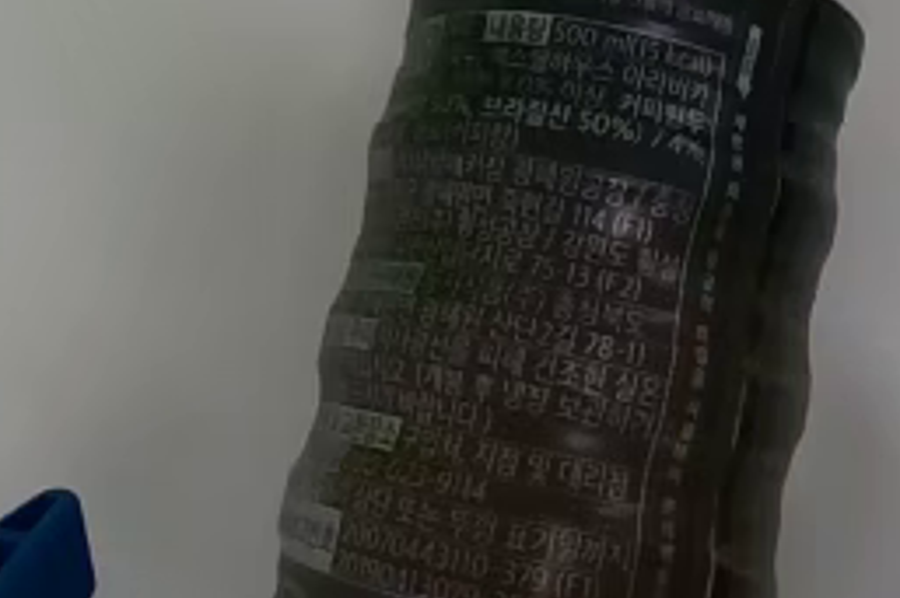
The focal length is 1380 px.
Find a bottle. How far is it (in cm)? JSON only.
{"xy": [530, 529], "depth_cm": 16.1}
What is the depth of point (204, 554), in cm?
21.7
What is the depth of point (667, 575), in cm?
16.3
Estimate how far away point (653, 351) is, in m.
0.167
